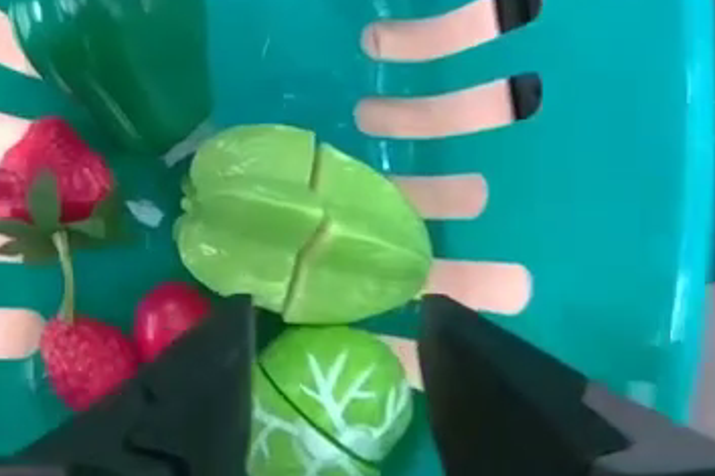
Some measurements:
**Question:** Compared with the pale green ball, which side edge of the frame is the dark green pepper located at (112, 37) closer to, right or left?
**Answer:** left

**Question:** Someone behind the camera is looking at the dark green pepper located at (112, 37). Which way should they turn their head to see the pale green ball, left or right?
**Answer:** right

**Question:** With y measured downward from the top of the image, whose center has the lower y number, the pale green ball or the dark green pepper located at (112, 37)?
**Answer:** the dark green pepper

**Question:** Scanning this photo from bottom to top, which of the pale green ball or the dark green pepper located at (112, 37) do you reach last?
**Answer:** the dark green pepper

